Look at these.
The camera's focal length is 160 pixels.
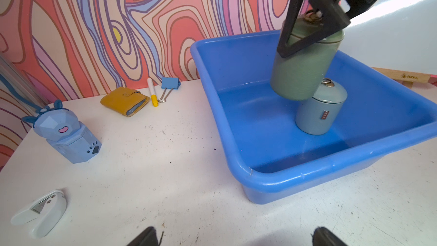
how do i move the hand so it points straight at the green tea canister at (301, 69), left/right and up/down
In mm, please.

95 mm right / 72 mm up

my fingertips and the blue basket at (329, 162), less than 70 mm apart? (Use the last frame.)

no

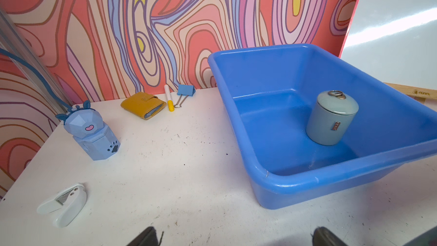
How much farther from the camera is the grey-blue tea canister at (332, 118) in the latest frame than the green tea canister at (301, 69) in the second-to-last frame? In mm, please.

92 mm

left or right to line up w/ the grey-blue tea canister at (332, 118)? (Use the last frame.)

right

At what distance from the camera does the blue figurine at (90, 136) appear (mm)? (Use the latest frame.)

316 mm

